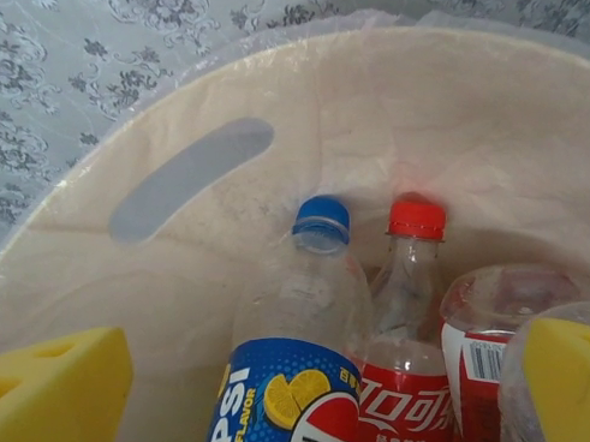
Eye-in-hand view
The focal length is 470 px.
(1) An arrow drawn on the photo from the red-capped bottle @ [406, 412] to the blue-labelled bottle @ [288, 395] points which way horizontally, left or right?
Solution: left
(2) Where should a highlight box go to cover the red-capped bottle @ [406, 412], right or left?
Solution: right
